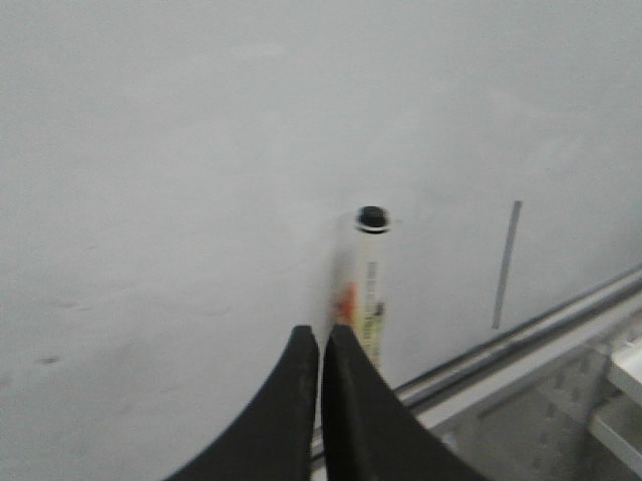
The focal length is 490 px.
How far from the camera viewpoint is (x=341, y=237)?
0.247 metres

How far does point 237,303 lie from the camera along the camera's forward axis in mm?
231

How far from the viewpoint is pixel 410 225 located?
26.9 cm

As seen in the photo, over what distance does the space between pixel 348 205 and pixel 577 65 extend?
0.162m

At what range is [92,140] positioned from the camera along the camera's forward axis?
17.1cm

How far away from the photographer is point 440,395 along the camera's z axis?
380mm

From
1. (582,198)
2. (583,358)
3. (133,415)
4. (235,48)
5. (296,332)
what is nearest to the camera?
(296,332)

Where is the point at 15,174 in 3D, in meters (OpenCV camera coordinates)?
(-0.100, -0.015, 0.164)

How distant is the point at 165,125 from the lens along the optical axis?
180 mm

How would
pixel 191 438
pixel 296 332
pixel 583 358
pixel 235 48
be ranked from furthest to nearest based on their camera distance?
pixel 583 358 > pixel 191 438 > pixel 235 48 > pixel 296 332

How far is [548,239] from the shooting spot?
1.141 ft

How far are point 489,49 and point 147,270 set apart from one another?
19.0cm

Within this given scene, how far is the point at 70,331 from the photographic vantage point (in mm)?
196

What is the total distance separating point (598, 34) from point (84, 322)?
30.3 centimetres

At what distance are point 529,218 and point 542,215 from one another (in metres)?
0.013

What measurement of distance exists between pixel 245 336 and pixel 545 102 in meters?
0.210

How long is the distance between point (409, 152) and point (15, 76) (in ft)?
0.548

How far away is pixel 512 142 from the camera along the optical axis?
0.283m

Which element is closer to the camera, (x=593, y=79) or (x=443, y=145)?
(x=443, y=145)

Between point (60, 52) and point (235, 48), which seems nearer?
point (60, 52)

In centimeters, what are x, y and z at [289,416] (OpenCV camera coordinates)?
(-0.5, 3.0, 7.6)

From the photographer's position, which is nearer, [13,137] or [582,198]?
[13,137]

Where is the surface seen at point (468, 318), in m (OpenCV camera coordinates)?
(0.101, 0.067, 0.340)
